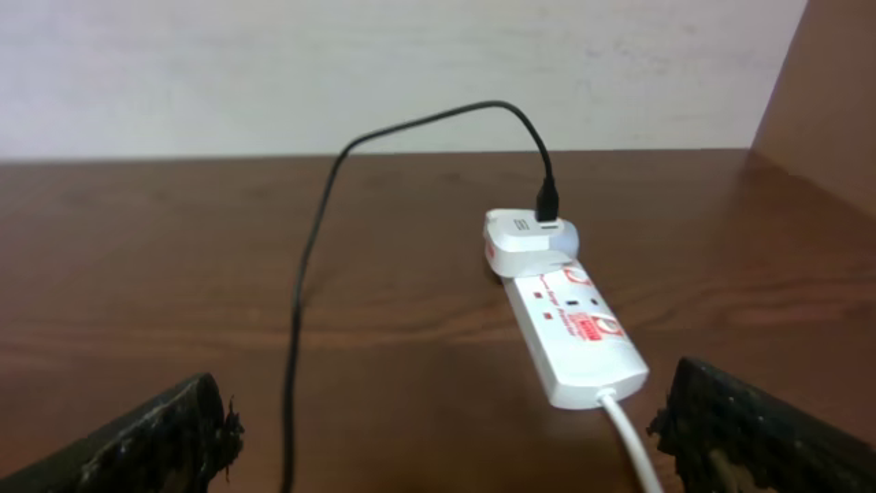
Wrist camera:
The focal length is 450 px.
Measured across, the power strip near (x=591, y=364) comes to 6.6cm.
